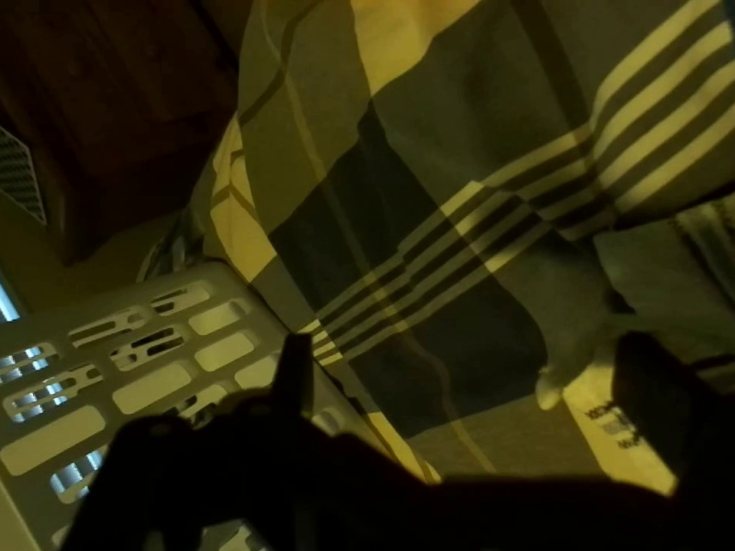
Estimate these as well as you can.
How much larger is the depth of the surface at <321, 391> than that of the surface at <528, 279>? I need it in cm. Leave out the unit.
23.4
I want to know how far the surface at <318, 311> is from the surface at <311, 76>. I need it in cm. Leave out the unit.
14.6
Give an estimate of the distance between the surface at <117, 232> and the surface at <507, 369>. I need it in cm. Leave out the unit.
165.1
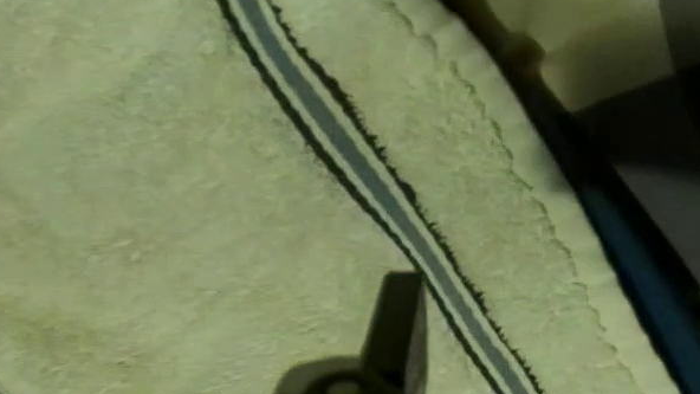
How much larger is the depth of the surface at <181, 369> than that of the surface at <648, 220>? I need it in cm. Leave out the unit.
9.8
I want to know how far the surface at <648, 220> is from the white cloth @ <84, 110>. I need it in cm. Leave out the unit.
16.5
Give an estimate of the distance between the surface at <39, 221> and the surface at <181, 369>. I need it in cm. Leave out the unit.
6.7
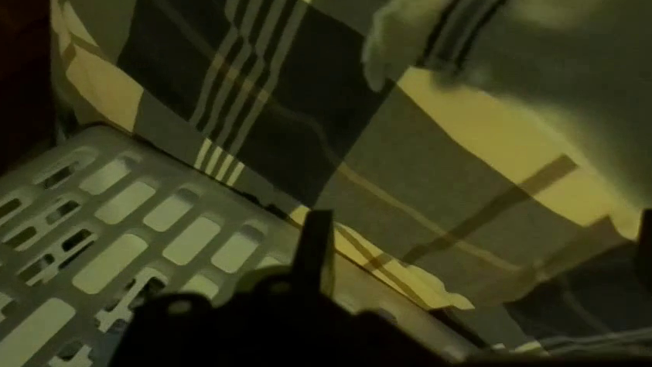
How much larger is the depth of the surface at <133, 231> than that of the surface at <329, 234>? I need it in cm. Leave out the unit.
31.8
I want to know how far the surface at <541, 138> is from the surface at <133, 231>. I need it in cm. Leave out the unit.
33.4
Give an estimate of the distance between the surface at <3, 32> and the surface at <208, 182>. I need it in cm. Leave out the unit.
123.7
